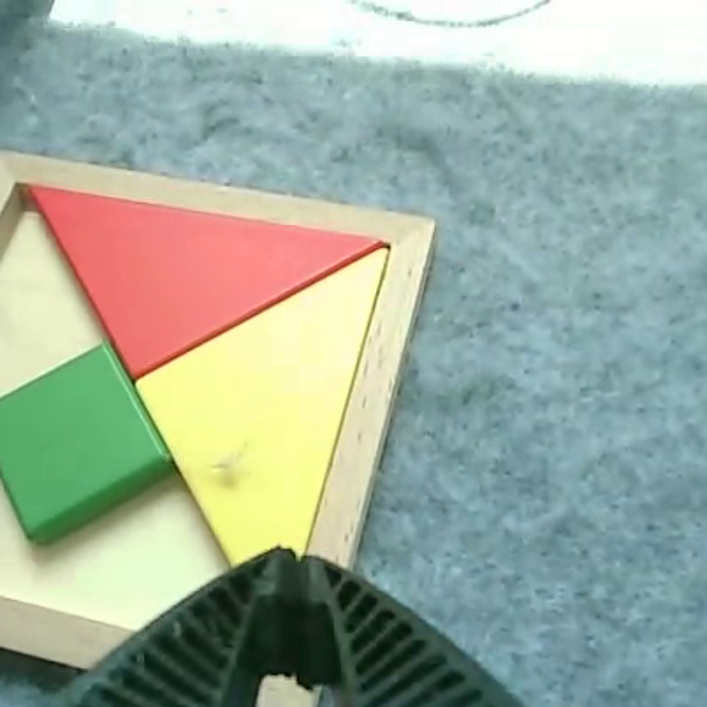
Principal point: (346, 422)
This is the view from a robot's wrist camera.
Question: Determine the 3D coordinates of the green square in the camera frame, defined as x right, y up, z forward, and express them in inches.
Answer: (-2.4, -0.2, 6.9)

